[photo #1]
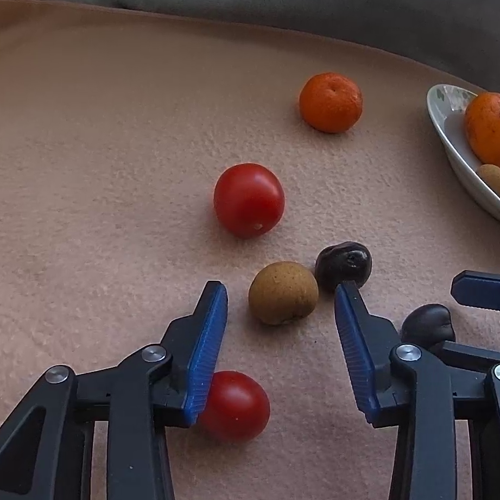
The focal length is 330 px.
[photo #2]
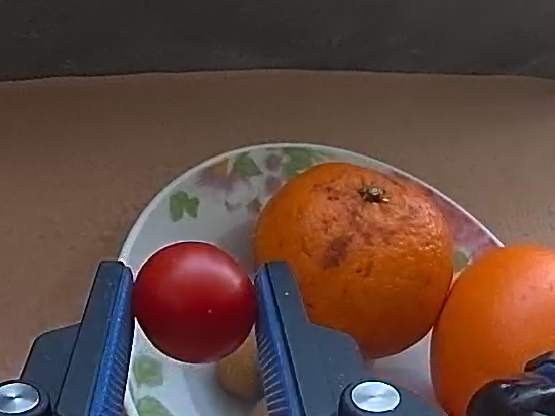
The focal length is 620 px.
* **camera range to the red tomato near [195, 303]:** 4.3 inches
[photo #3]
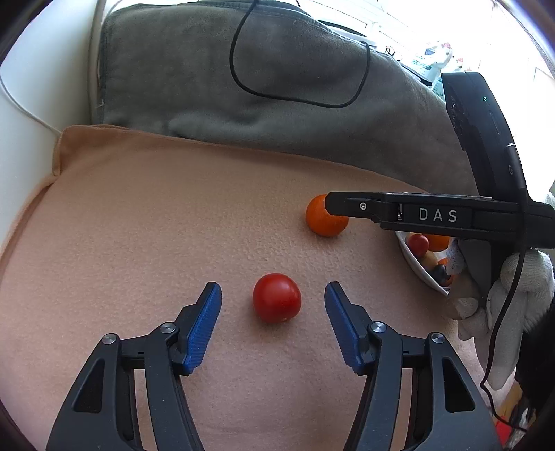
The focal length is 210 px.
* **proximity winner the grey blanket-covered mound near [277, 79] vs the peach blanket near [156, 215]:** the peach blanket
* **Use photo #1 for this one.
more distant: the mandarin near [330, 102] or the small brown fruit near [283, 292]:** the mandarin
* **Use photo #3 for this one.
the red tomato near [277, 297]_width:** 1.2 inches
